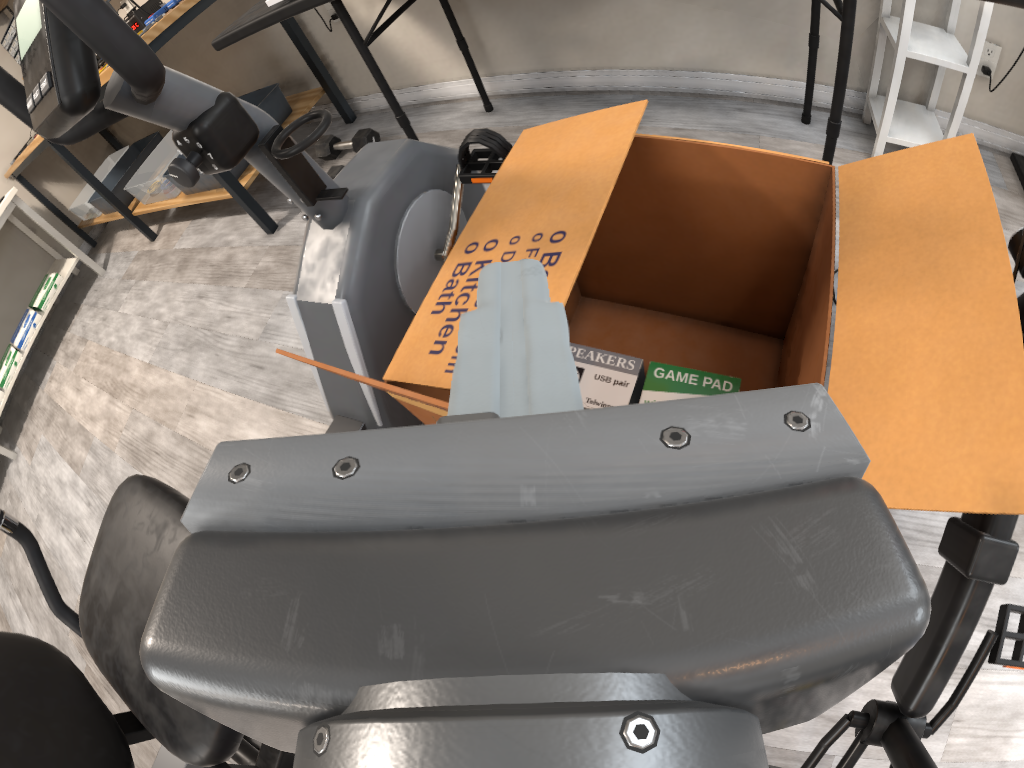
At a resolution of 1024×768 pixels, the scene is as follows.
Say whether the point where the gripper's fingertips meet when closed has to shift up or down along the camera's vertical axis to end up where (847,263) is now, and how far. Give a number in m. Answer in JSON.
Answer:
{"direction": "up", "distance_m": 0.100}

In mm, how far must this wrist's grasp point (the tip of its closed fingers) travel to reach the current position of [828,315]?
438

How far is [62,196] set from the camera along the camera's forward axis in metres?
2.18

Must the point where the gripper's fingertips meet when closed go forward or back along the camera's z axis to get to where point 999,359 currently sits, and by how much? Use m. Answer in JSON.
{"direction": "forward", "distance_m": 0.116}

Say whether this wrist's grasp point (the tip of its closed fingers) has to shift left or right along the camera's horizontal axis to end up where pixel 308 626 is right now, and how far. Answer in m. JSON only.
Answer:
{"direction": "left", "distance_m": 0.026}

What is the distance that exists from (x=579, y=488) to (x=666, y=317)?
1.01 meters

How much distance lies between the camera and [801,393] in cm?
7.4

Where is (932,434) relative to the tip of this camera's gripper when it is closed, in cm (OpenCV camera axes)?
(34.3, 7.2, 14.7)

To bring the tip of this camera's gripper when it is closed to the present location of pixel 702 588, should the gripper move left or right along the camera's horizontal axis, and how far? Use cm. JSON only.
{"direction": "right", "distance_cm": 2.1}

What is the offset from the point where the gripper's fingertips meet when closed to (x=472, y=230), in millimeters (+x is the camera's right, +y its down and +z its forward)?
(-52, -166, 464)

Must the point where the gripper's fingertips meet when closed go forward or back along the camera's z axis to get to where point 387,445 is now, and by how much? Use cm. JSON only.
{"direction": "back", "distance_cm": 8.3}

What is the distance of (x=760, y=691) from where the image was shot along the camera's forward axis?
44mm

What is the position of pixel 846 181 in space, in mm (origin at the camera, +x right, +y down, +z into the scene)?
(418, -253, 496)

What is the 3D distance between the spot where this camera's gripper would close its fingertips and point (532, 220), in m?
0.43

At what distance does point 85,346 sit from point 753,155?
9.081ft

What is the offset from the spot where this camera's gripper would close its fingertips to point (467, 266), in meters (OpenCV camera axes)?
(-0.054, -0.109, 0.425)

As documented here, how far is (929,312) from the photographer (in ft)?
1.15

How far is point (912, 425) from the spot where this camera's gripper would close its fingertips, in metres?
0.38

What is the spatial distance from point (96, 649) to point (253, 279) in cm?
131.8

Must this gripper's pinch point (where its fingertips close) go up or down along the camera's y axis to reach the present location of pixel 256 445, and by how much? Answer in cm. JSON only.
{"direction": "down", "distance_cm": 4.2}
